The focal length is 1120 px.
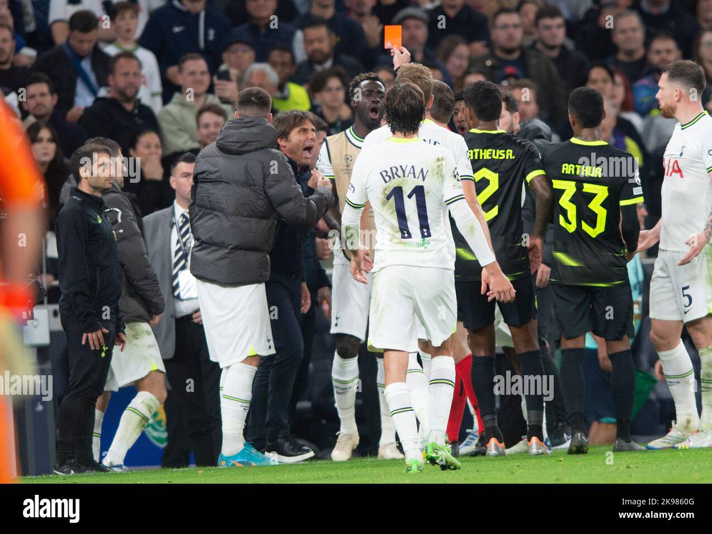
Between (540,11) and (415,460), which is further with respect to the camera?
(540,11)

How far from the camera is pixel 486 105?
783cm

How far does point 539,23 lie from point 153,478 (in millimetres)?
9077

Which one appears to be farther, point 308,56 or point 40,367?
point 308,56

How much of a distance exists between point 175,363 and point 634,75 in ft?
25.4

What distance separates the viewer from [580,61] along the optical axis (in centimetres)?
1372

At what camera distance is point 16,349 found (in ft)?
13.6

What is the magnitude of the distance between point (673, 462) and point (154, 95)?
24.3 ft

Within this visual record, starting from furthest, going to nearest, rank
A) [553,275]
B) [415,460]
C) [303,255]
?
[303,255] > [553,275] > [415,460]

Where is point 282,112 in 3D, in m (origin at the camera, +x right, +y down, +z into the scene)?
(-0.57, -1.19, 8.65)

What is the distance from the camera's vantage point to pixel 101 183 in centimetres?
779

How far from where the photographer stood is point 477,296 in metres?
7.81

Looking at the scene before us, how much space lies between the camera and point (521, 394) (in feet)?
28.5

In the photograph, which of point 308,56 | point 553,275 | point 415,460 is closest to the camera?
point 415,460

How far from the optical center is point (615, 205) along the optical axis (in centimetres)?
756

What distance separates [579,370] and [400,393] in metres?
1.84

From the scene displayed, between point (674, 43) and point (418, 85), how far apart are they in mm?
8021

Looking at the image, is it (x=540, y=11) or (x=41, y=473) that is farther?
(x=540, y=11)

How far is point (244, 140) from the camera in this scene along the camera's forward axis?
7.79 meters

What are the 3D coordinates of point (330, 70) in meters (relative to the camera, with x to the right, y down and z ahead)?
(-0.27, -2.10, 11.95)

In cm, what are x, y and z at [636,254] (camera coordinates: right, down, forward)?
(260, -11, 1035)

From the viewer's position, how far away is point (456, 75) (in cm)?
1338

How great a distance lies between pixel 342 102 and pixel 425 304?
584cm
